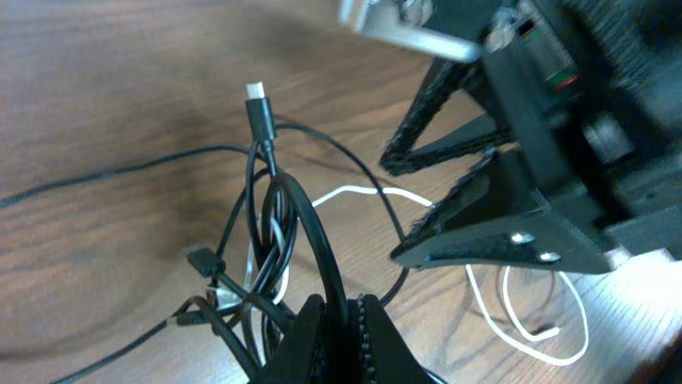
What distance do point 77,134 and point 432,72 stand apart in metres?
0.286

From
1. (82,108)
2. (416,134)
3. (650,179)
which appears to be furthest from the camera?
(82,108)

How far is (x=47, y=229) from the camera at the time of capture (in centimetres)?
25.5

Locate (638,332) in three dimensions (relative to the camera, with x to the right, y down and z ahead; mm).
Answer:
(345, 163, 400)

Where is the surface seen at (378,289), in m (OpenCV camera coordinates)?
(0.032, 0.090, 0.321)

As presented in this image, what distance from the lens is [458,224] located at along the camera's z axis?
11.3cm

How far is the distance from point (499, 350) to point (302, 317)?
1.098ft

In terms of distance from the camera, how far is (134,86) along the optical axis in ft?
0.996

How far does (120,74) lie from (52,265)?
0.167 meters

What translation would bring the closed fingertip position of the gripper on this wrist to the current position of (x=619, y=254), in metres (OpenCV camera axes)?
(0.087, -0.014, 0.012)

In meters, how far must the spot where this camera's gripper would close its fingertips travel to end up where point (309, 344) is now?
0.029

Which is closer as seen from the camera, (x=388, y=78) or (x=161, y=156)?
(x=161, y=156)

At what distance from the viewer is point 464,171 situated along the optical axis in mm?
390

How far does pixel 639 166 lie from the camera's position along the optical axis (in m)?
0.082

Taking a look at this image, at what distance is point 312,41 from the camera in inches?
14.82

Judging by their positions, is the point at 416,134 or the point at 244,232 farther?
the point at 244,232

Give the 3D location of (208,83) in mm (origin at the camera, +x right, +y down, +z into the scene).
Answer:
(-128, -103, 326)

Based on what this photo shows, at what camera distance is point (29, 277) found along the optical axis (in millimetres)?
244

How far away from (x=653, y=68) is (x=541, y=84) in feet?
0.080

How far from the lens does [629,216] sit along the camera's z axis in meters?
0.092

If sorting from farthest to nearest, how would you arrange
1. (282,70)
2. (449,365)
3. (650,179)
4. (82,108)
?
(282,70)
(449,365)
(82,108)
(650,179)

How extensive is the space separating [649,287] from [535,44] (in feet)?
1.581

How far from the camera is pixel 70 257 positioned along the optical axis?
0.834 ft

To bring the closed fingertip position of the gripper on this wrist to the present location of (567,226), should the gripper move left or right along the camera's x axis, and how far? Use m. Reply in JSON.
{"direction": "right", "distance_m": 0.063}

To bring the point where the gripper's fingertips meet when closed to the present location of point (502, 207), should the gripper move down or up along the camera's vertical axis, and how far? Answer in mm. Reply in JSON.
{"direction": "up", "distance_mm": 29}

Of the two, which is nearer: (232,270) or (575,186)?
(575,186)

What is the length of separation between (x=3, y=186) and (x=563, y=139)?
13.80 inches
